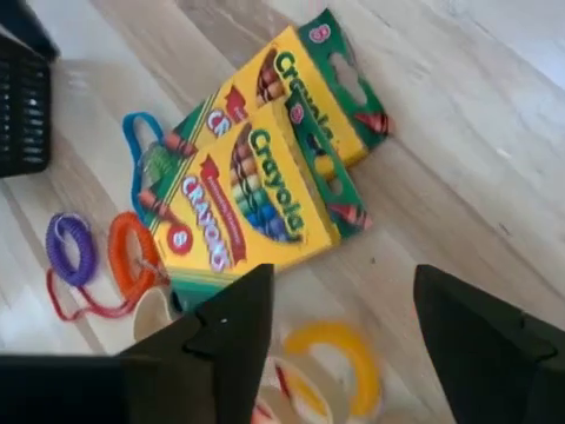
From the camera's view, which side of the gripper is the purple coil at [66, 223] not on, right or left?
[a] right
[b] left
[a] right

If arms enter from the left and right edges of the photo and the nearer arm always does the grasp, should the left arm take the orange coil at [126, 223]?
[a] no
[b] yes
[b] yes

